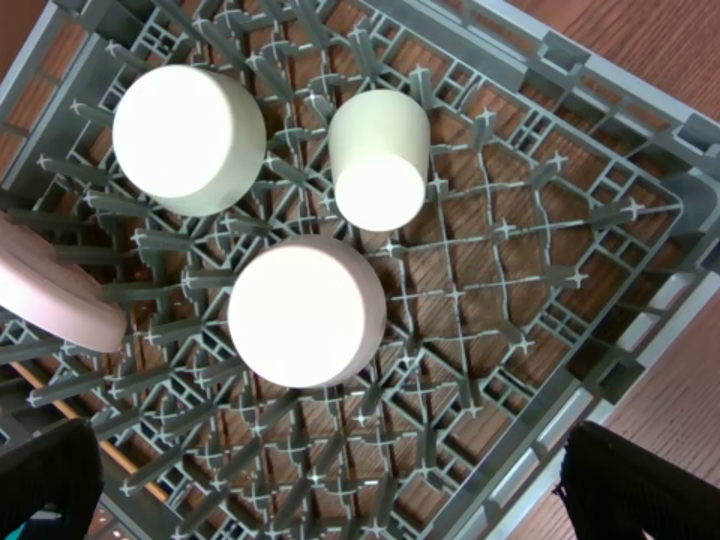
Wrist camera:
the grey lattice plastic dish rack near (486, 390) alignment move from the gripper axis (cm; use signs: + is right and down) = 12.3, 17.8
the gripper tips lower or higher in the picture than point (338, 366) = lower
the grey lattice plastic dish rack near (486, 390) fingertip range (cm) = 32.3
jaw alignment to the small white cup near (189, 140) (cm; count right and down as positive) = -10.5, -0.9
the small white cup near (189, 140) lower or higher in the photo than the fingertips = higher
